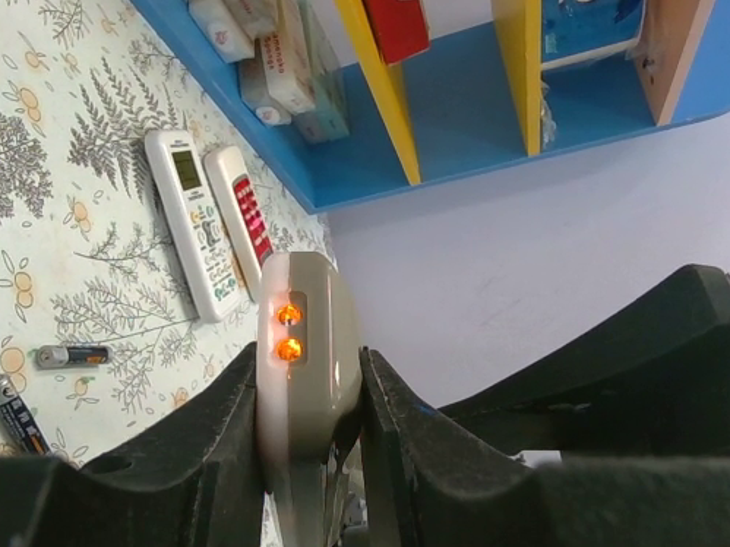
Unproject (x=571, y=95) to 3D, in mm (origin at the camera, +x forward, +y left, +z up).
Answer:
(653, -225, 195)

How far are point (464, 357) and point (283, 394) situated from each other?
0.724 meters

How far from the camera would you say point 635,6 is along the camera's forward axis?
536 millimetres

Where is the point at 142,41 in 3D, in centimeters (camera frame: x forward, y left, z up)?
(39.7, 15.7, 16.3)

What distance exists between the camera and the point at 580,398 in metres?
0.184

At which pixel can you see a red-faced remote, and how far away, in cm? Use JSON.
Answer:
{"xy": [247, 215], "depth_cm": 47.8}

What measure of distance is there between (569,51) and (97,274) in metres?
0.481

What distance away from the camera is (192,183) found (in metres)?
0.381

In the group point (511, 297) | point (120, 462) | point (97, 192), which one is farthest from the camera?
point (511, 297)

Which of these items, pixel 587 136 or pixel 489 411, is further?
pixel 587 136

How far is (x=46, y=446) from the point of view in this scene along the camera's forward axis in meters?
0.228

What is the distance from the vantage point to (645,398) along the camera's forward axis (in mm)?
186

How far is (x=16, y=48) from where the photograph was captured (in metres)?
0.272

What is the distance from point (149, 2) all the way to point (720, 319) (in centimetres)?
39.9

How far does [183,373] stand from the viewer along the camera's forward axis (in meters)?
0.360

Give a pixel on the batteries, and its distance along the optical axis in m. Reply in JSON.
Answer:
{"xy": [70, 357], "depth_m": 0.254}

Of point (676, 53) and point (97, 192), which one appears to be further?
point (676, 53)

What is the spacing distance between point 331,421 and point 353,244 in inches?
29.02

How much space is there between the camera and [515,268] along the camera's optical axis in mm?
799
